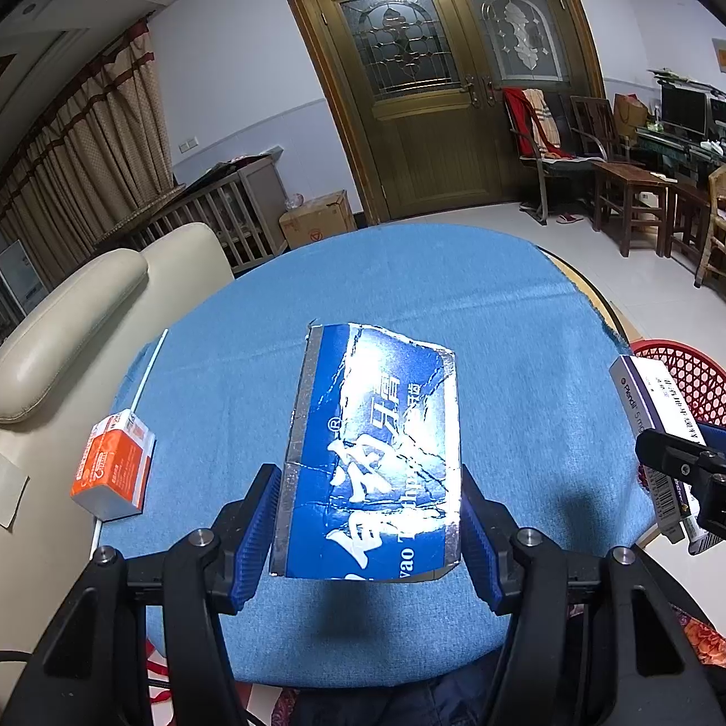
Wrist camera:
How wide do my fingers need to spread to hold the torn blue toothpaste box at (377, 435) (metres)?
0.054 metres
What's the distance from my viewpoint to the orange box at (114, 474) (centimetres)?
32.9 centimetres
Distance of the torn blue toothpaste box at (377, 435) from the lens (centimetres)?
10.5 centimetres
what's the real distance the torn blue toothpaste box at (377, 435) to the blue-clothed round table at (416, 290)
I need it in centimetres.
45.5 centimetres
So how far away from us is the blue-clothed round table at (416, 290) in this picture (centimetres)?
52.2 centimetres
